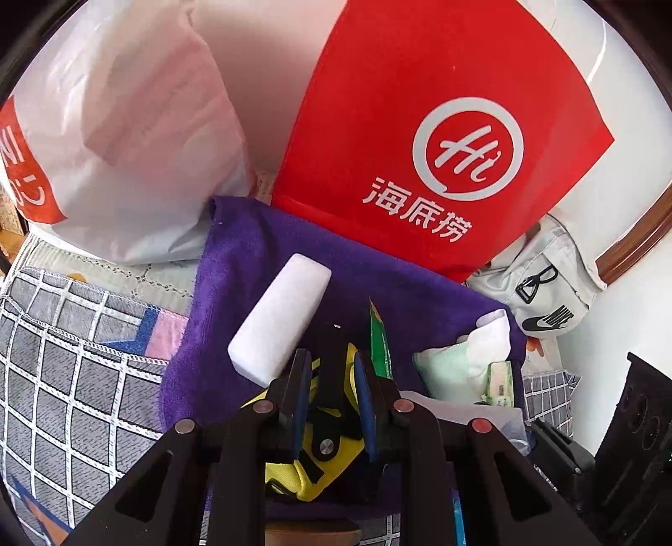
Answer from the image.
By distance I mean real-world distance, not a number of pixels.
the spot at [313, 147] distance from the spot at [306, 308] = 4.3 in
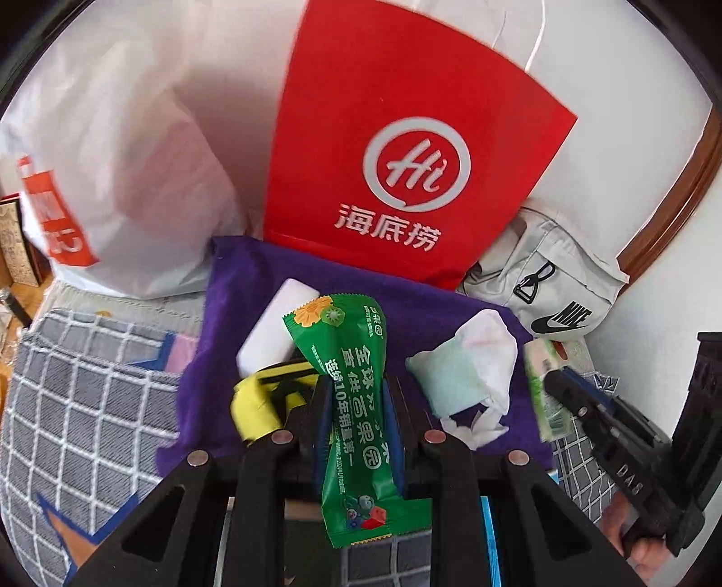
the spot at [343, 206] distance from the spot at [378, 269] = 3.3 in
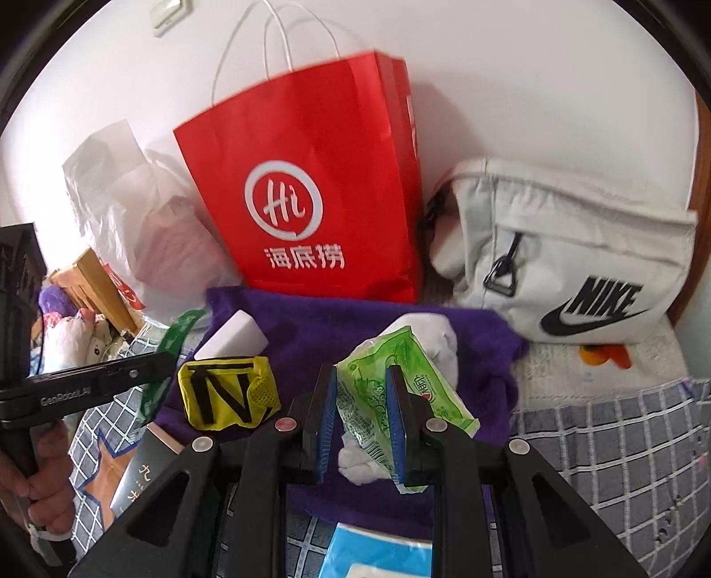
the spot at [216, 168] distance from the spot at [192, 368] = 8.1 in
